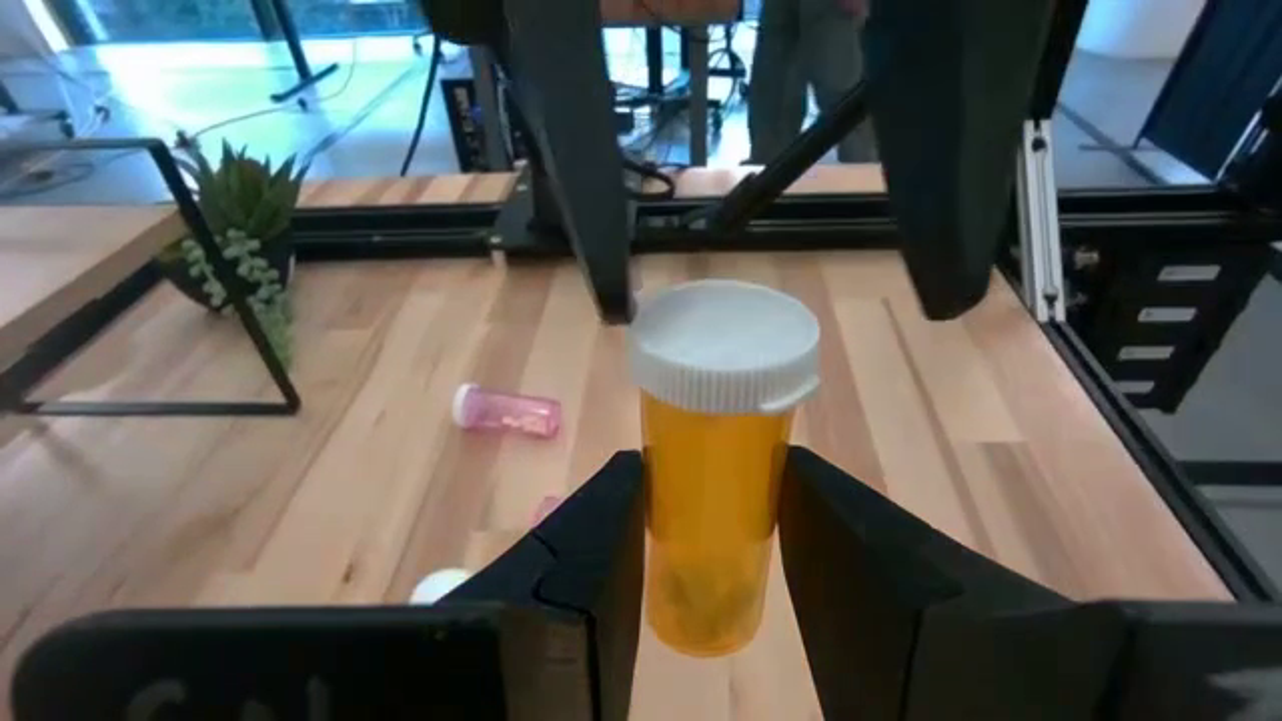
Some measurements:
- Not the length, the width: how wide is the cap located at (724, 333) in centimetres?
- Approx. 2.4 centimeters.
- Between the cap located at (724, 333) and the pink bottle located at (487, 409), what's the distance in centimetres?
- Approx. 33.1 centimeters.
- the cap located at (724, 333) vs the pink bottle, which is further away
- The pink bottle.
